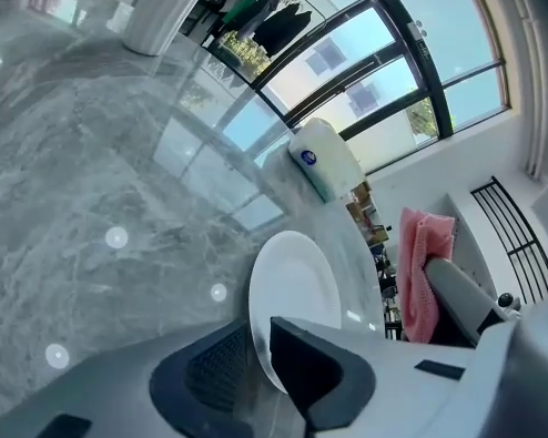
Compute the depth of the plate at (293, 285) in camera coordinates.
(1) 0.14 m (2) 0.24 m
(1) 0.14 m

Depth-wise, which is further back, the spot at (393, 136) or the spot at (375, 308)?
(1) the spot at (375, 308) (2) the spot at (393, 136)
(2) the spot at (393, 136)

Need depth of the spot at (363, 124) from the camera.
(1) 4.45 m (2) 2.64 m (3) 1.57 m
(2) 2.64 m

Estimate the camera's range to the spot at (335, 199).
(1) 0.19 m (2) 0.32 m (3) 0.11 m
(2) 0.32 m

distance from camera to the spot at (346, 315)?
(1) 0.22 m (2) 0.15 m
(1) 0.22 m

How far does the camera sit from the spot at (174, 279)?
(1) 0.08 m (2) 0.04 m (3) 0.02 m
(1) 0.08 m

